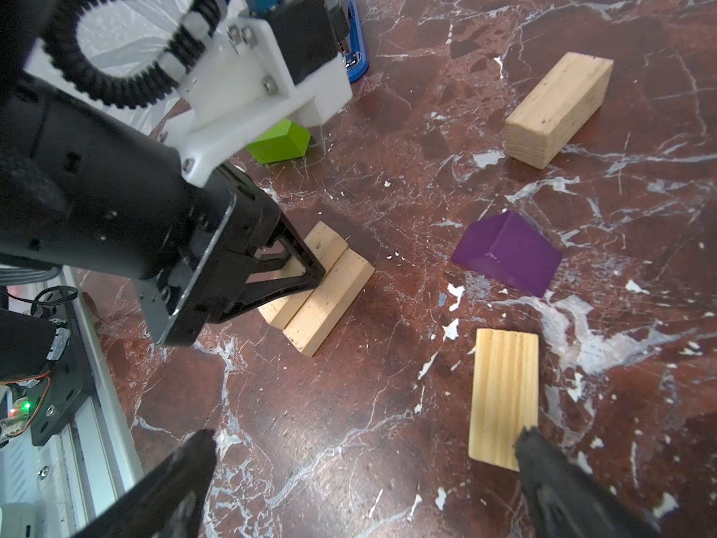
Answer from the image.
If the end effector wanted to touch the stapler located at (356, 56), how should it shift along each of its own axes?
Left: 2 mm, up: 135 mm, forward: 336 mm

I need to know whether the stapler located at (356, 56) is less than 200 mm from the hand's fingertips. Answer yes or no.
No

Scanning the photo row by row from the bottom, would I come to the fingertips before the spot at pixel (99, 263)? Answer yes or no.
Yes

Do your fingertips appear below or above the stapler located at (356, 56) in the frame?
Below

